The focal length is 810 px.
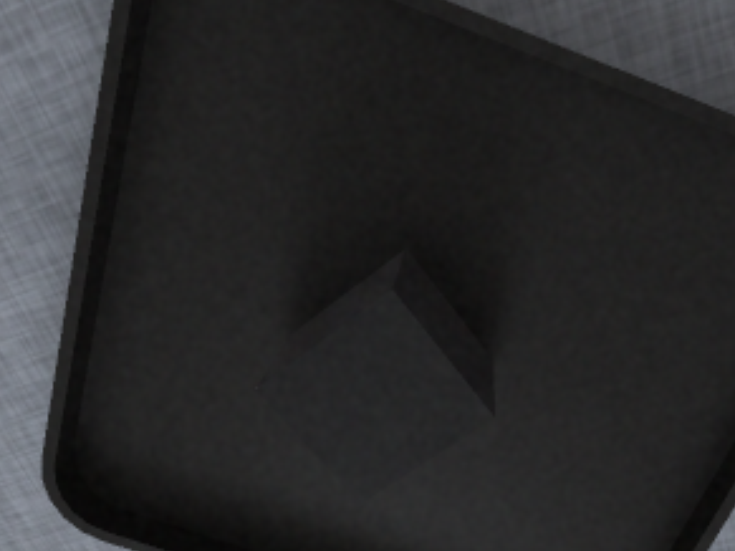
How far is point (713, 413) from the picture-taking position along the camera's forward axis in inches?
9.55

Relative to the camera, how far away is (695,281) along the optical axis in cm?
23.2

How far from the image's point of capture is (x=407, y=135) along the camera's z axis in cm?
23.3

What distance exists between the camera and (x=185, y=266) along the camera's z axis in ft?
0.83

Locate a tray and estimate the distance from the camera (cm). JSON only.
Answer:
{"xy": [526, 223], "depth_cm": 23.5}

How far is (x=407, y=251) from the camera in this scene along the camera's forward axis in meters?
0.24

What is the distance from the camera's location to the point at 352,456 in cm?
21.9

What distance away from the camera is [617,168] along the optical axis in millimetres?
227
